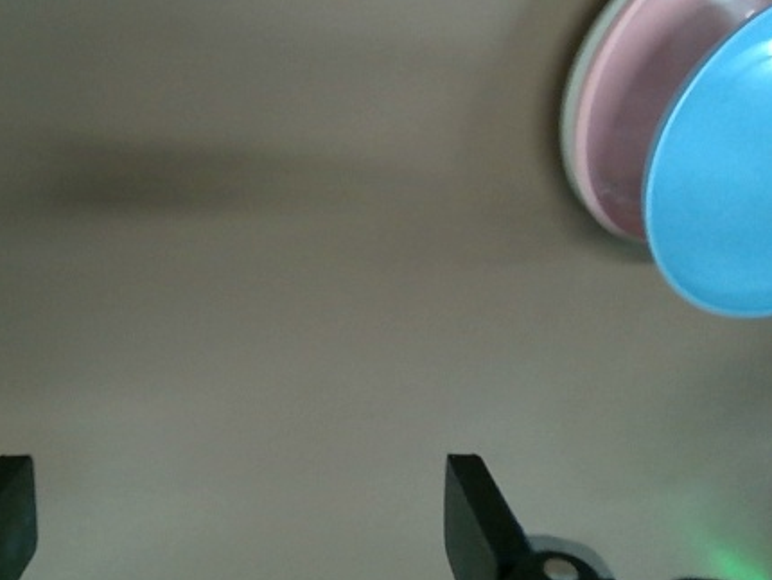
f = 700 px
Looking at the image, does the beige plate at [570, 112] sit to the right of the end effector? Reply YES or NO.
YES
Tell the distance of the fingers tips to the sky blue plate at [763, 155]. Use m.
Distance from the claw tips to the sky blue plate at [763, 155] is estimated at 0.407 m.
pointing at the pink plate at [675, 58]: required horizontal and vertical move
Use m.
The lateral and vertical move bringing the gripper in line with the pink plate at [675, 58] is 0.235 m right and 0.127 m up.
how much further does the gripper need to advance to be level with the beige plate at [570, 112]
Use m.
Along where the gripper points, the separation between its tips and the beige plate at [570, 112] is 0.250 m.
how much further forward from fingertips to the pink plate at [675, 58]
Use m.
For the fingertips to be even with the pink plate at [675, 58], the arm must advance 0.247 m.
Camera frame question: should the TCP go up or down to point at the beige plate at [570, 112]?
For the jaws to point directly at the beige plate at [570, 112], the camera frame direction is up.
